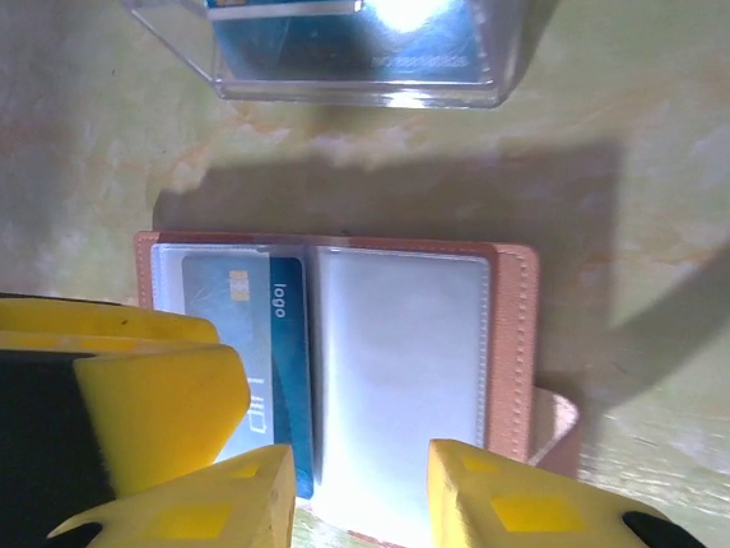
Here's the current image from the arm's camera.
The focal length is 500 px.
(1) Is the distance from the camera to the point at <47, 139> smaller than the distance from the camera to the point at <363, 306>? Answer yes or no.
Solution: no
(2) Give the depth of the point at <105, 149> relative to the camera. Tell me briefly.
Solution: Looks like 21 cm.
(3) In this picture, how far from the camera is the point at <413, 180>? Answer in a sentence.
Solution: Its depth is about 16 cm.
(4) Guess how far the point at <421, 154> is from the lens. Answer in a sentence.
Solution: I'd say 15 cm.
